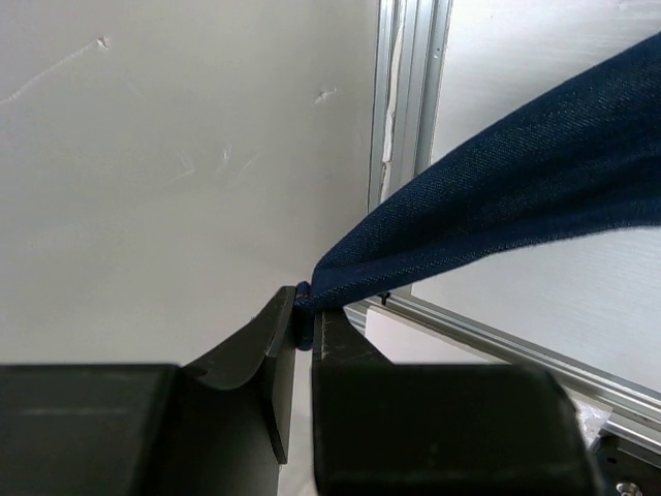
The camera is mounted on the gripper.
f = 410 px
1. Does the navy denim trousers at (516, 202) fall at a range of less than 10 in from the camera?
yes
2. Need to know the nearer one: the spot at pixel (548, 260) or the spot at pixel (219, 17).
the spot at pixel (219, 17)
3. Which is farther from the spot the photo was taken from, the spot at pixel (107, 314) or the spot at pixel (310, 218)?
the spot at pixel (310, 218)
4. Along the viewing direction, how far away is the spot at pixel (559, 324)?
about 10.5 in
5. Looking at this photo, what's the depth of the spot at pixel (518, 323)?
about 11.2 in
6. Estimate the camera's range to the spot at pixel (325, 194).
about 11.8 in
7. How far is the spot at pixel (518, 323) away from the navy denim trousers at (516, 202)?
about 6.6 in
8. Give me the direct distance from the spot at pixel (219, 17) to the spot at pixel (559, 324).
about 10.6 in
